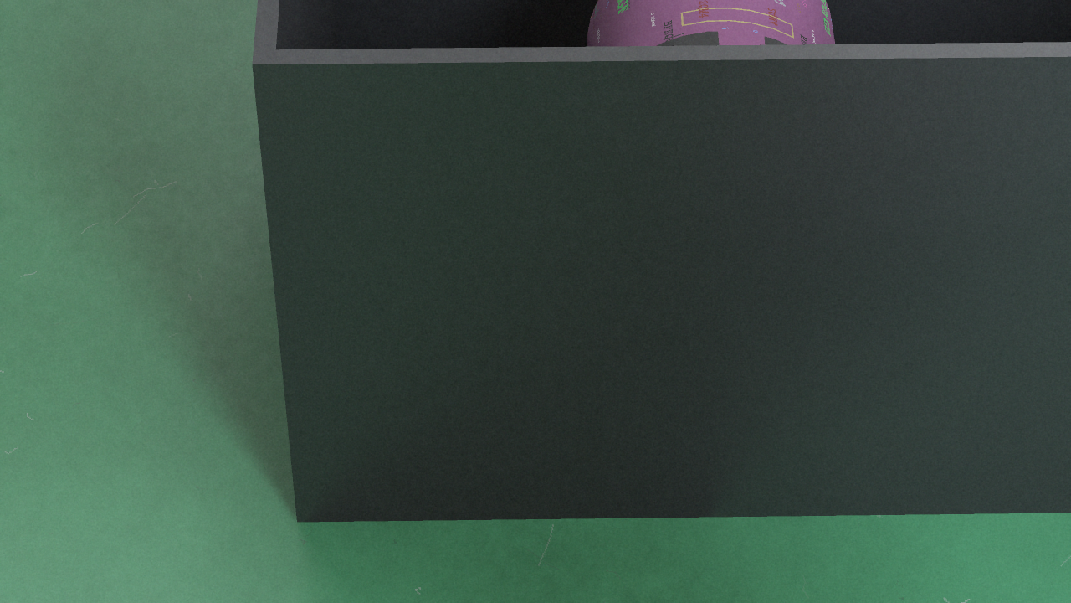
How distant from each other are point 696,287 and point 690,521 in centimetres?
9.3

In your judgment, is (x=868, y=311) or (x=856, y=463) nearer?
(x=868, y=311)

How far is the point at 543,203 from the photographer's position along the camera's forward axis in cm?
65.7

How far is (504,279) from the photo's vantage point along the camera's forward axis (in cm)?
67.6

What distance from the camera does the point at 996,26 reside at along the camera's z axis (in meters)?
0.873

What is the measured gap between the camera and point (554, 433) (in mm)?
720

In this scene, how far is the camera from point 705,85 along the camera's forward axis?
0.630 metres

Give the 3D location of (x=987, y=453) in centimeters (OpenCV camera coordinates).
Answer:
(12.5, 4.2, 72.9)

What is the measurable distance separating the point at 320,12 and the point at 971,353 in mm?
223

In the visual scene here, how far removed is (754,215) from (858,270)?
0.034 metres

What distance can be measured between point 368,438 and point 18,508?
10.7 cm

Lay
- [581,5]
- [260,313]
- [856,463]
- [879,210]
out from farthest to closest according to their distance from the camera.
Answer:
[581,5], [260,313], [856,463], [879,210]

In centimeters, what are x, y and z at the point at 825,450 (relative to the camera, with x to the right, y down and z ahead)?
(8.0, 4.1, 72.7)

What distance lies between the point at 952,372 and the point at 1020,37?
0.208m

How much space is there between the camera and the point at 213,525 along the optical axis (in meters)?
0.744

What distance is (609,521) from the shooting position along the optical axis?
2.447 ft

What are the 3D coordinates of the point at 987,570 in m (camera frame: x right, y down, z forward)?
(0.126, 0.075, 0.734)

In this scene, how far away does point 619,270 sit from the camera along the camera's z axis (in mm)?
675

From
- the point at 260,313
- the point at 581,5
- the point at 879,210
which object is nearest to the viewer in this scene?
the point at 879,210

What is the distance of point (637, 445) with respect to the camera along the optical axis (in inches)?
28.50

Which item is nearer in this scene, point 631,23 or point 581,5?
point 631,23

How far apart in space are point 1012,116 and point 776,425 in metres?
0.122
